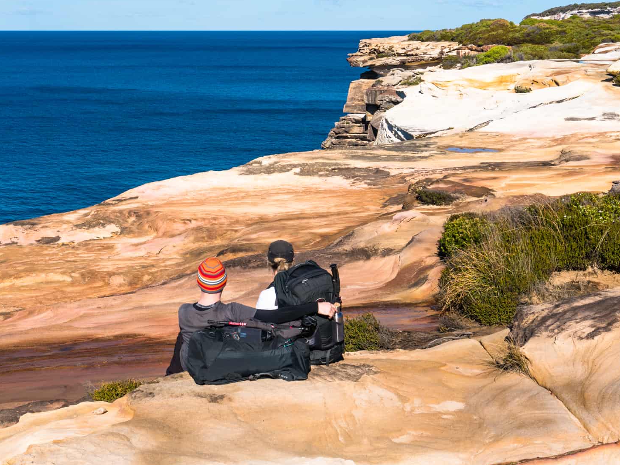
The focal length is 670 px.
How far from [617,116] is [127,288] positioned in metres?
21.5

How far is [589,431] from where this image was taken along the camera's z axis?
6.75 metres

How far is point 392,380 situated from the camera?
8100 mm

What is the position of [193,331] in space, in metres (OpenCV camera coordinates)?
(-1.32, 1.13, 7.57)

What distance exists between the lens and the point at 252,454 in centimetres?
649

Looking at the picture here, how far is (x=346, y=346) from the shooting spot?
9531 mm

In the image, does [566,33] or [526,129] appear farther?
[566,33]

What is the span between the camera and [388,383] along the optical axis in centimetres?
801

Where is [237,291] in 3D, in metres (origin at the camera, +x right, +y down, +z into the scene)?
(-1.45, 1.18, 13.41)

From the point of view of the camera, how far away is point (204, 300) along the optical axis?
24.3 ft

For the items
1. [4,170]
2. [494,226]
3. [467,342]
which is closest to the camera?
[467,342]

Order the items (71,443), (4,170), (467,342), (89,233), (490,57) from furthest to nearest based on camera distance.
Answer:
(4,170) > (490,57) > (89,233) > (467,342) > (71,443)

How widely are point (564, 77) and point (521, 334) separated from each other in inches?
1178

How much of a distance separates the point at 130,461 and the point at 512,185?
1533 cm

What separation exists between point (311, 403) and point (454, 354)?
2.55 m

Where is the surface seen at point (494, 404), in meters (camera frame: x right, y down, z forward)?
(2.04, 1.91, 7.61)

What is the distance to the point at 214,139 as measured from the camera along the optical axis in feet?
256

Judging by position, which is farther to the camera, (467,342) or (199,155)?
(199,155)

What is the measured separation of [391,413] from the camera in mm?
7414

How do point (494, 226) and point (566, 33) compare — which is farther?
point (566, 33)

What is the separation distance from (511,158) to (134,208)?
1323cm

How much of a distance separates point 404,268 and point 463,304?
8.08 feet

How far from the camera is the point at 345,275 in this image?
1360 cm
